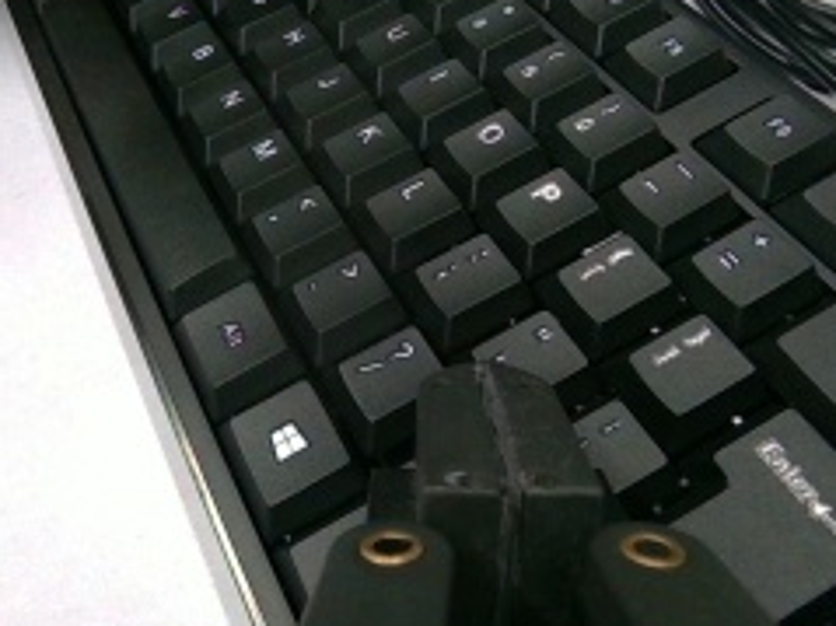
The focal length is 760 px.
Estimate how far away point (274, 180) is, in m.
0.15
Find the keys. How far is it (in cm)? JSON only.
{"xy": [501, 159], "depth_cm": 13.8}
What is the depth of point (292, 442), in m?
0.12
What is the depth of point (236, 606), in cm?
12.2
